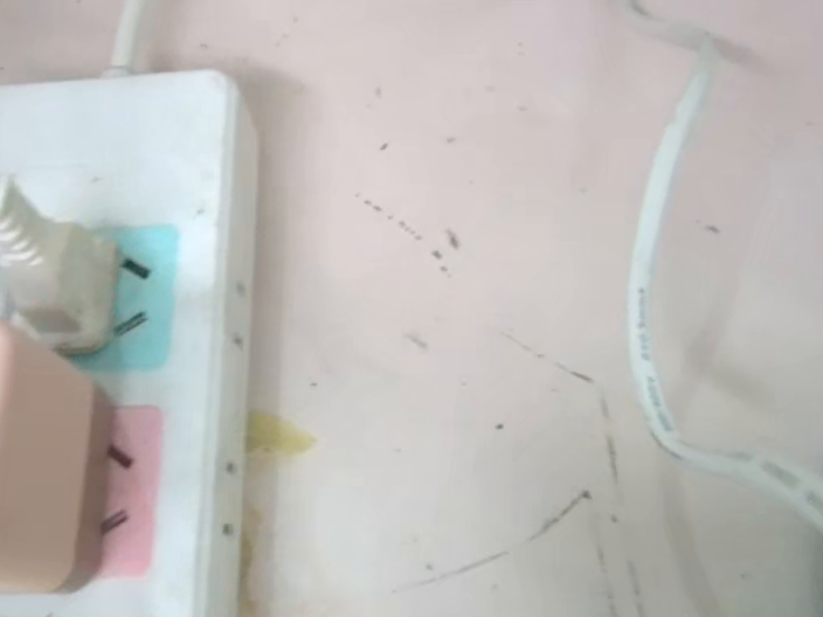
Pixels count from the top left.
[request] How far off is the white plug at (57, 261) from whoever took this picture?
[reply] 167 millimeters
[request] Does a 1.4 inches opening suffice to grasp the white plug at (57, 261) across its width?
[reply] yes
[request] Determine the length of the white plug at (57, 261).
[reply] 40 millimeters
